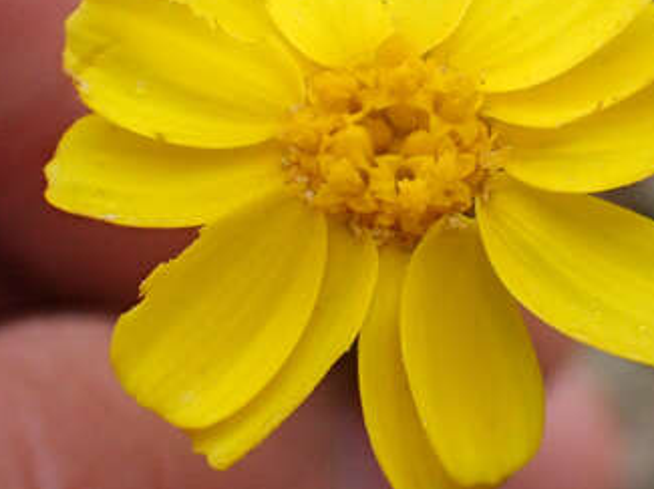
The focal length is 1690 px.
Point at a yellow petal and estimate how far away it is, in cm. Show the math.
Position in the image: (469, 361)
Edge pixels: (439, 224), (498, 483)
Apparent span = √((498 − 439)² + (483 − 224)²) = 266 px
Physical span ≈ 1.0 cm
Distance from the camera = focal length × physical span ÷ apparent span = 1690 × 1.0 ÷ 266 = 6.4 cm
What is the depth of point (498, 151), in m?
0.065
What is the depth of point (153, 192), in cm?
6.3
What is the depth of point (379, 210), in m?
0.064
